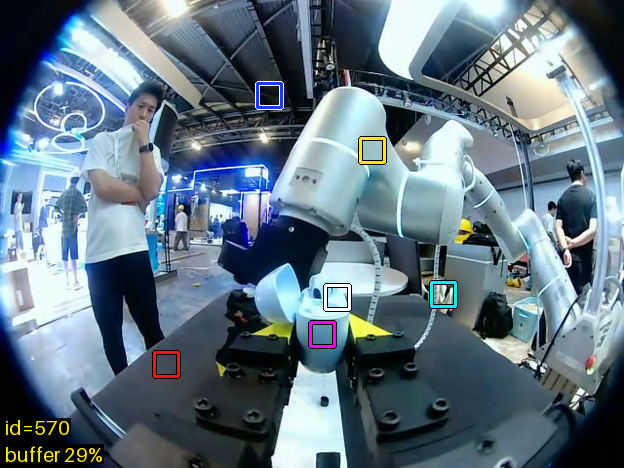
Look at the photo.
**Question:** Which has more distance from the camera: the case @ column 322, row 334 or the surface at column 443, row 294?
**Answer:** the surface at column 443, row 294

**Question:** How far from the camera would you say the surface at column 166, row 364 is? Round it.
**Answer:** 0.22 meters

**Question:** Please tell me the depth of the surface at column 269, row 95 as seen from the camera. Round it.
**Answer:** 4.29 meters

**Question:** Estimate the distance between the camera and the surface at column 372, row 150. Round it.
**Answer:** 0.22 meters

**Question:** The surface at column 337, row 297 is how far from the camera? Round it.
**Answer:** 0.10 meters

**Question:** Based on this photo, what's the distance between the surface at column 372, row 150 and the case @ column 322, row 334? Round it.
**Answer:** 0.21 meters

